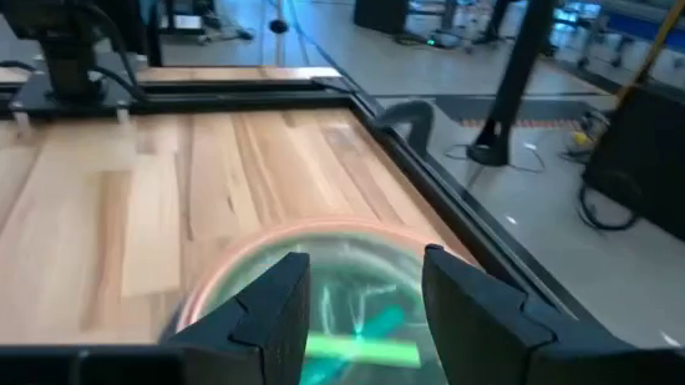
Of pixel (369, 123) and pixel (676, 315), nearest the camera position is pixel (369, 123).
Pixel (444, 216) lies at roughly 0.406 m from the camera.
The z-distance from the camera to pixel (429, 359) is 0.218 m.
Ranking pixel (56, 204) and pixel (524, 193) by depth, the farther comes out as pixel (524, 193).
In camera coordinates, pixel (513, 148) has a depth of 2.422 m.
